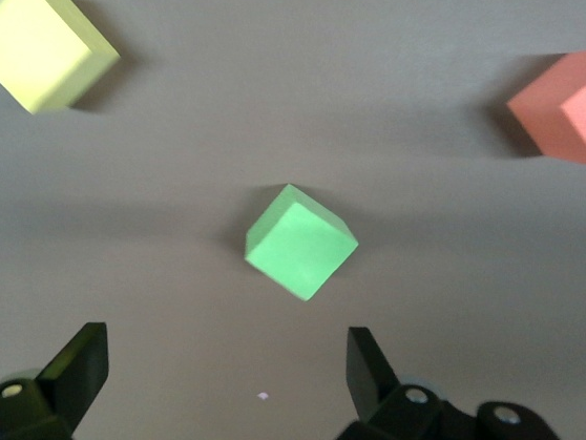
From the camera's view, to catch the orange block at pixel (549,108) before it topples sideways into the cube at pixel (36,43), put the support on its left or right side? Answer: left
Left or right: which direction should I push the orange block at pixel (549,108) to close its gap with the photo's centre line? Answer: left
To push the cube at pixel (36,43) out of the shot without it ever being centred, should the camera turn left or right? Answer: right
